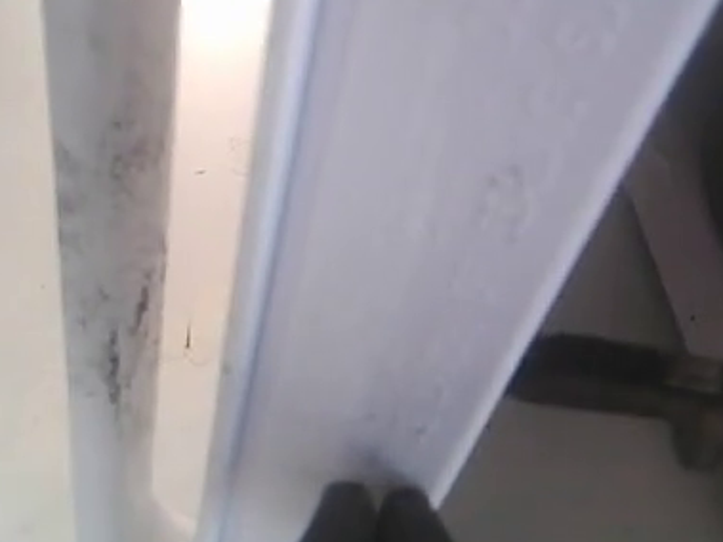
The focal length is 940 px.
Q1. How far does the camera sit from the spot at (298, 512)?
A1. about 0.125 metres

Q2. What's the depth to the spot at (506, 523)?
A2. about 0.321 metres

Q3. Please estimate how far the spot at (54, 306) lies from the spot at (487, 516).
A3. about 0.173 metres

